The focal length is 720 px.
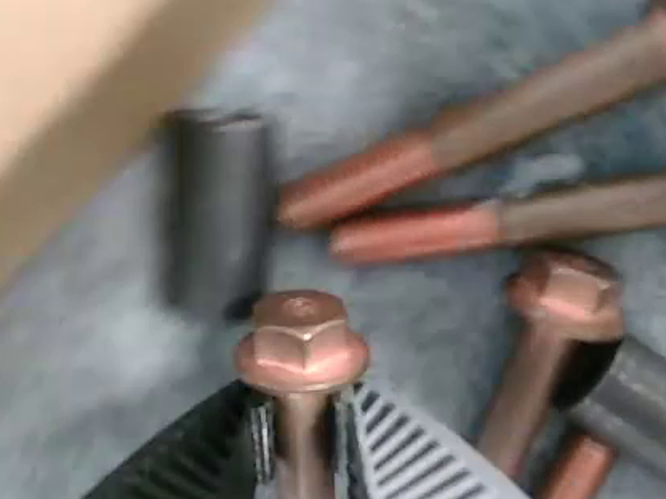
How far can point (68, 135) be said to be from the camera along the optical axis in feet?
0.295

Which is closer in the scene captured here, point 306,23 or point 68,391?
point 306,23

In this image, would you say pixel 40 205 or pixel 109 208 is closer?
pixel 40 205

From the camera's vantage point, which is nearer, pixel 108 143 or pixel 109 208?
pixel 108 143

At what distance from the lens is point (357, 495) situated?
0.099m

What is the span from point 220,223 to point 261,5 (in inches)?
1.33

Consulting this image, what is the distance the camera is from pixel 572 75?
0.108 metres

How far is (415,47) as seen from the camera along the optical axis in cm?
11.8

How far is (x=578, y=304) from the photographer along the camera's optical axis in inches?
4.38

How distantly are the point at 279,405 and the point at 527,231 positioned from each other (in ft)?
0.157

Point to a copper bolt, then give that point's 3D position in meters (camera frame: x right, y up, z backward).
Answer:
[301,349], at (-0.004, -0.014, -0.098)

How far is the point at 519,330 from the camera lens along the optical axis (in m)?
0.128

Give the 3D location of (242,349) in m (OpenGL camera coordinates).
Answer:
(-0.013, -0.014, -0.103)

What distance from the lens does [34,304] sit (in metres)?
0.140

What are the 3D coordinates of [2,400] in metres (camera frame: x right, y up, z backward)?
(-0.068, -0.031, -0.147)

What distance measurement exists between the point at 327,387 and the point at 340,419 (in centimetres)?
1.6

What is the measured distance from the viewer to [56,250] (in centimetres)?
13.6
